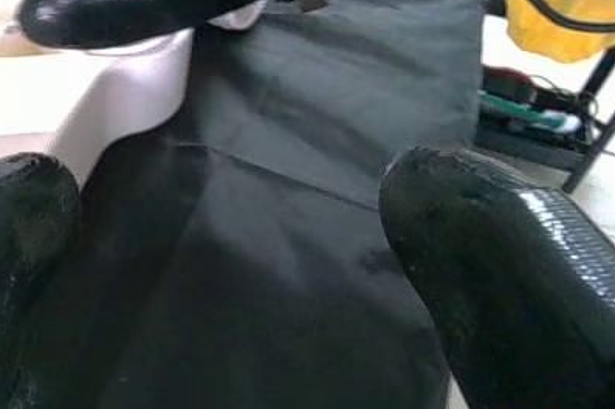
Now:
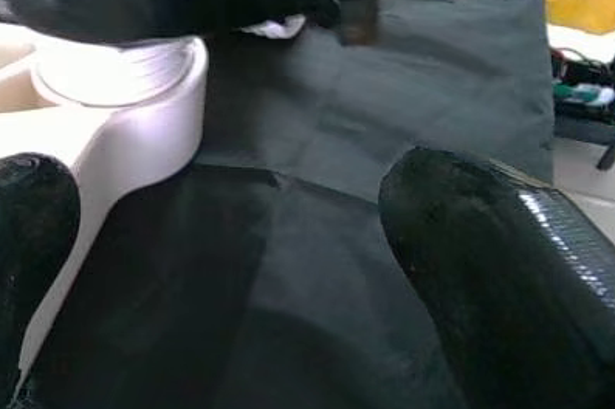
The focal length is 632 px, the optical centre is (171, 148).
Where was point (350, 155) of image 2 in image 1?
[282, 137]
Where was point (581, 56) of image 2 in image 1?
[551, 84]
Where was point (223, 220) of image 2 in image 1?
[157, 187]
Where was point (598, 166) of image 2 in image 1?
[561, 191]
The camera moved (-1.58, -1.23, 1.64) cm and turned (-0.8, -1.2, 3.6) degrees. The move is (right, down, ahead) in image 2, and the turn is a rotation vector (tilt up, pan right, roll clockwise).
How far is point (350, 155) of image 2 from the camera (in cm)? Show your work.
In image 1: (282, 137)
Lens distortion: small
With the camera's turn undone = (282, 137) rotated by (0.8, 1.2, -3.6) degrees = (295, 121)
Disparity in x = 295 - 350 = -55 px
Pixels from centre = 295 - 171 = 124 px
Depth = (focal length * move right - pixels from centre * move ahead) / disparity = (632 * (-1.58) - 124 * 1.64) / (-55) = (-998.56 - 203.36) / (-55) = -1201.92 / (-55) = 21.9 cm
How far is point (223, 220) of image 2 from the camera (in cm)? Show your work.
In image 1: (157, 187)
Lens distortion: small
With the camera's turn undone = (157, 187) rotated by (0.8, 1.2, -3.6) degrees = (172, 179)
Disparity in x = 172 - 223 = -51 px
Pixels from centre = 172 - 171 = 1 px
Depth = (focal length * move right - pixels from centre * move ahead) / disparity = (632 * (-1.58) - 1 * 1.64) / (-51) = (-998.56 - 1.64) / (-51) = -1000.2 / (-51) = 19.6 cm
